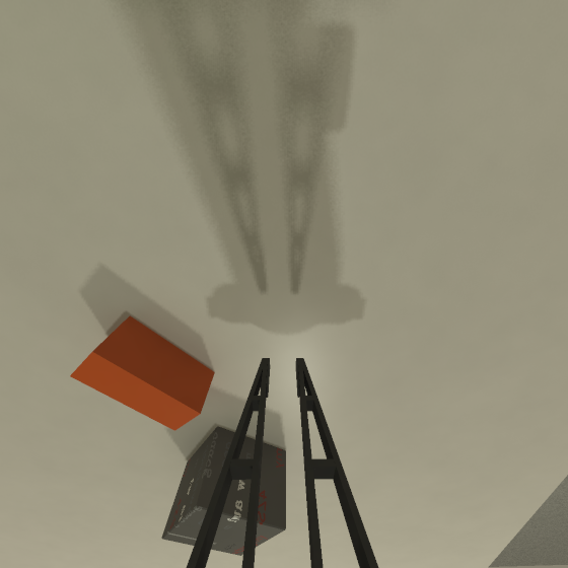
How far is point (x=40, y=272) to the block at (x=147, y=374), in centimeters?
9.1 cm.
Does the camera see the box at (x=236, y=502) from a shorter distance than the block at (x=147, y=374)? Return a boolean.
False
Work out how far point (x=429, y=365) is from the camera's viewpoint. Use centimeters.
17.2 cm.
